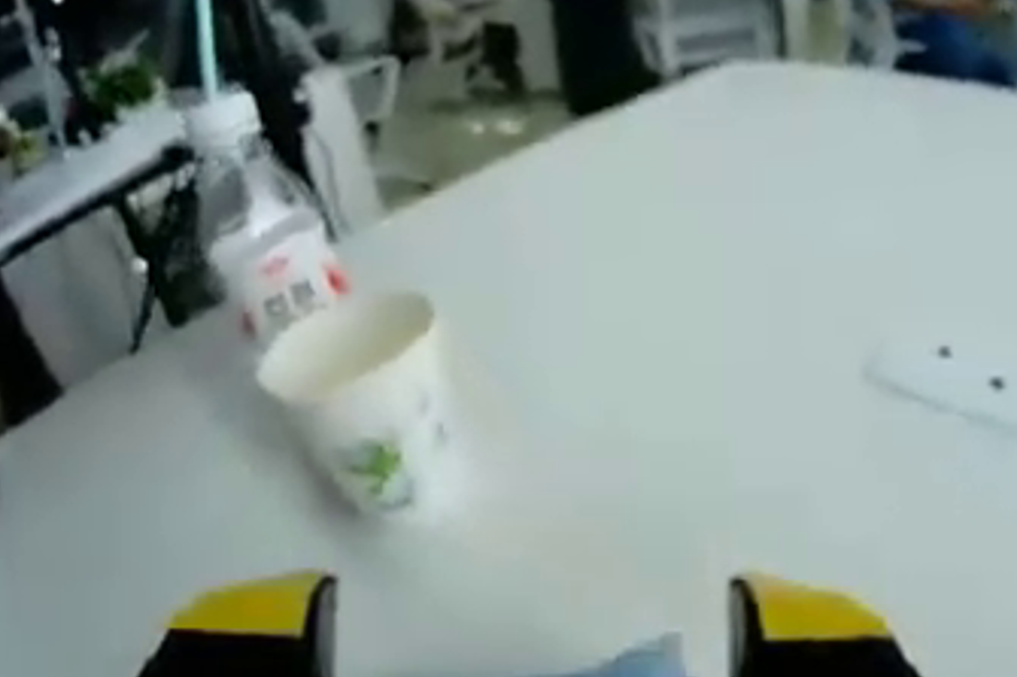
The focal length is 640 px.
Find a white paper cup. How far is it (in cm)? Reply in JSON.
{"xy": [365, 381], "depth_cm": 21.6}
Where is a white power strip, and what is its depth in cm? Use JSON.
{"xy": [1000, 408], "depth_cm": 23.1}
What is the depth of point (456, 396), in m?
0.333
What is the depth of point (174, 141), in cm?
42.6
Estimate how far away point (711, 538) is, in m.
0.222
